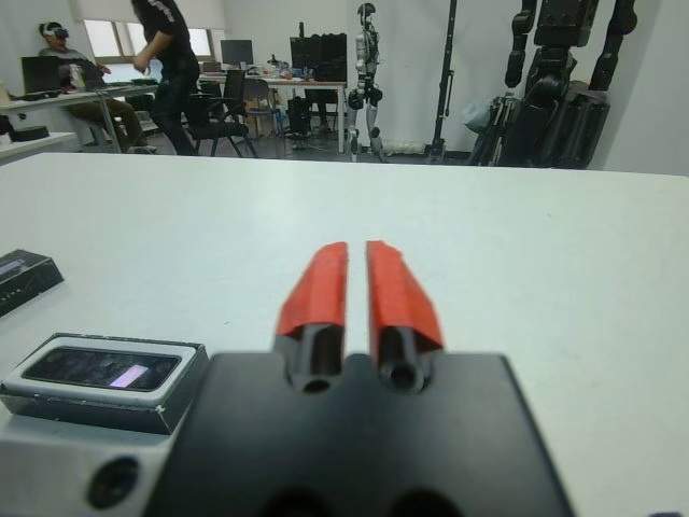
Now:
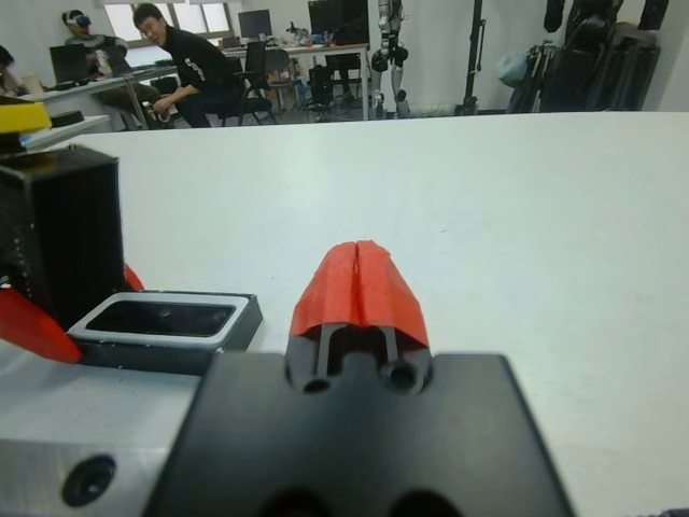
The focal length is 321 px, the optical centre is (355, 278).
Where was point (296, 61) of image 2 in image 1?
[276, 91]
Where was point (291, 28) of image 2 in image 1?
[272, 60]
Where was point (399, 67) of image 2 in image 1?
[374, 106]
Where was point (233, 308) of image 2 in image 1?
[178, 359]
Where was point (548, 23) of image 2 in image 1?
[508, 79]
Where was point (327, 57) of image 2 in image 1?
[306, 90]
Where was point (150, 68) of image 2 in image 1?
[125, 85]
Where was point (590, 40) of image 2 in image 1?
[545, 97]
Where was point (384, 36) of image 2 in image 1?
[361, 77]
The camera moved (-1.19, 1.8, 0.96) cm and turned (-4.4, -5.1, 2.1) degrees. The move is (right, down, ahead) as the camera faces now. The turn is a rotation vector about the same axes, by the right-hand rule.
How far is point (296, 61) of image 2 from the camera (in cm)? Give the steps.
Same point in image 1: (276, 91)
Lens distortion: small
Corrected for the turn = (276, 91) rotated by (4.4, 5.1, -2.1) degrees = (295, 63)
Parallax in y = 63 - 61 = 2 px, too small to triangulate
Depth by eye ≈ 330.4 cm
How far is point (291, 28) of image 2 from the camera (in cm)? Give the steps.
Same point in image 1: (272, 60)
Lens distortion: small
Corrected for the turn = (272, 60) rotated by (4.4, 5.1, -2.1) degrees = (289, 30)
Parallax in x = 289 - 291 = -2 px, too small to triangulate
Depth by eye ≈ 324.8 cm
